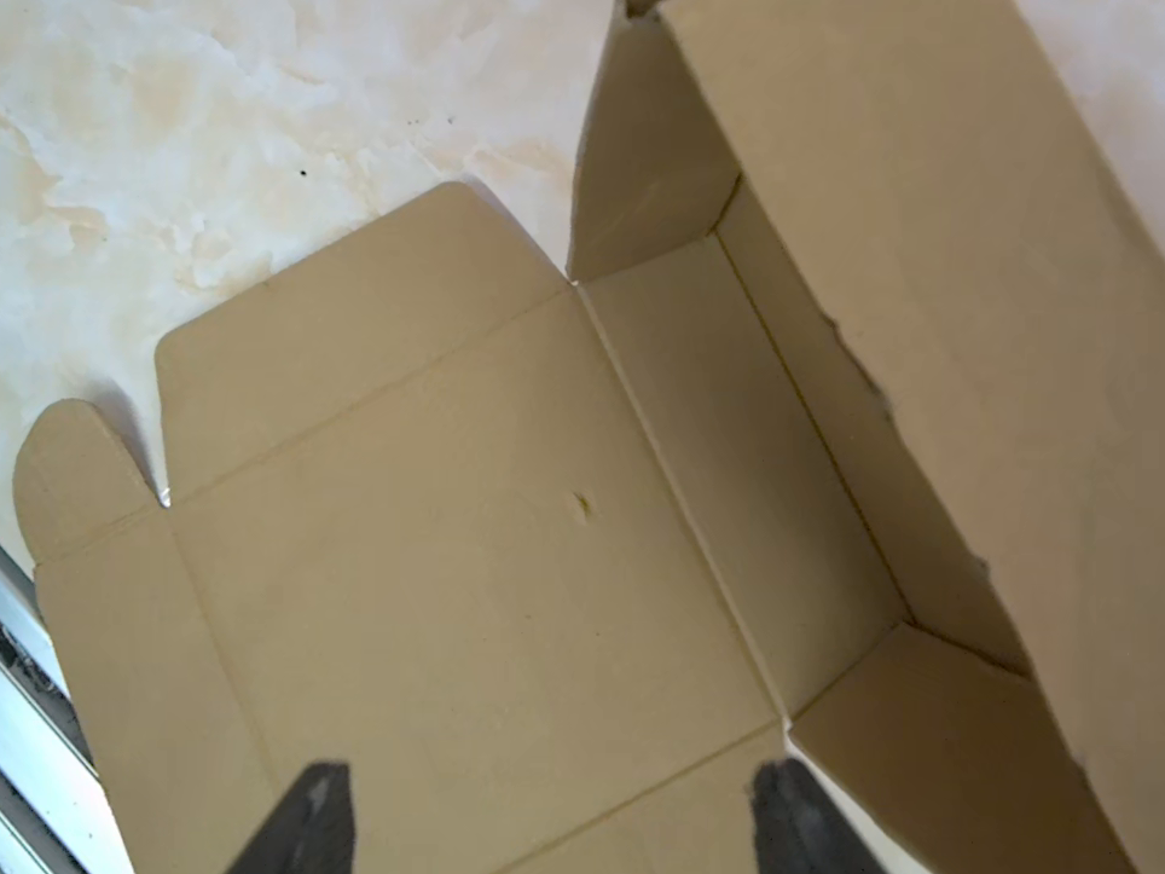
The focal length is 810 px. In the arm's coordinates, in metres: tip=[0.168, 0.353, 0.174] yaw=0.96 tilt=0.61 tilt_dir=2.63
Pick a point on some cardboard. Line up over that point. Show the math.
Cardboard: pixel (486, 602)
Spot straight below the gripper: (576, 597)
Offset right in the picture ≈ -0.028 m
Offset up in the picture ≈ -0.001 m
Picture right, in the arm's axes = (cos(yaw), sin(yaw)) = (cos(0.96), sin(0.96)) = (0.574, 0.819)
Picture up, in the arm's axes = (-sin(yaw), cos(yaw)) = (-0.819, 0.574)
Move = offset right · picture right + offset up · picture up = -0.028 · (0.574, 0.819) + (-0.001) · (-0.819, 0.574) = (-0.015, -0.024) m
Goal = tip + move = (0.168, 0.353) + (-0.015, -0.024) = (0.153, 0.329) m
Distance to move = √((-0.015)² + (-0.024)²) = 0.028 m
Lined up before the move (within 0.02 m)? 0.028 ≥ 0.02, so no
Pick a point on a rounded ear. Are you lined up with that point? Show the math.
Rounded ear: pixel (83, 486)
Spot straight below the gripper: (576, 597)
Offset right in the picture ≈ -0.164 m
Offset up in the picture ≈ 0.033 m
Picture right, in the arm's axes = (cos(yaw), sin(yaw)) = (cos(0.96), sin(0.96)) = (0.574, 0.819)
Picture up, in the arm's axes = (-sin(yaw), cos(yaw)) = (-0.819, 0.574)
Move = offset right · picture right + offset up · picture up = -0.164 · (0.574, 0.819) + 0.033 · (-0.819, 0.574) = (-0.121, -0.115) m
Goal = tip + move = (0.168, 0.353) + (-0.121, -0.115) = (0.047, 0.238) m
Distance to move = √((-0.121)² + (-0.115)²) = 0.167 m
Lined up (within 0.02 m)? 0.167 ≥ 0.02, so no
